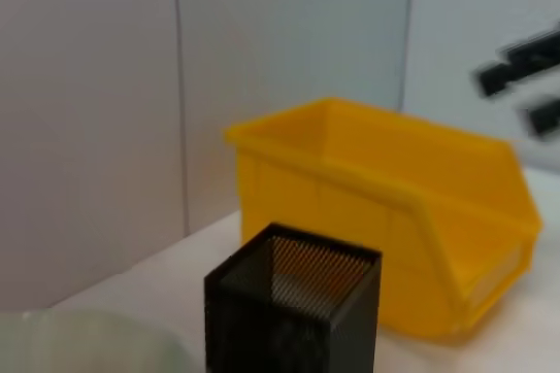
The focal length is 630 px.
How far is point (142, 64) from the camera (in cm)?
48.4
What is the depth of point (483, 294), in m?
0.43
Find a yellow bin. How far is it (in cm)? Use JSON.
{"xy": [457, 208], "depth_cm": 52.4}
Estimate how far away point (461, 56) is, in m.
0.80
